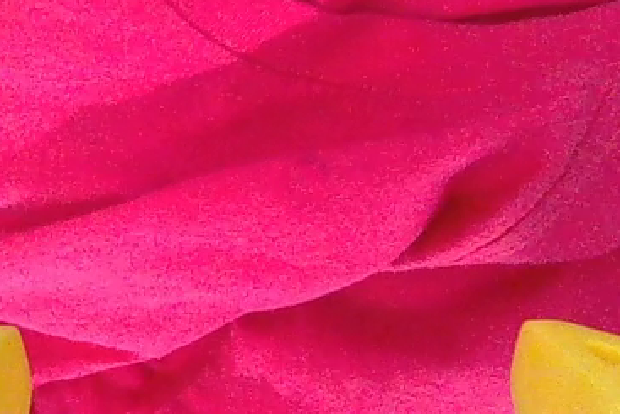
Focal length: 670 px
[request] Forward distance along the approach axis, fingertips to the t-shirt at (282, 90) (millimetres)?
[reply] 85
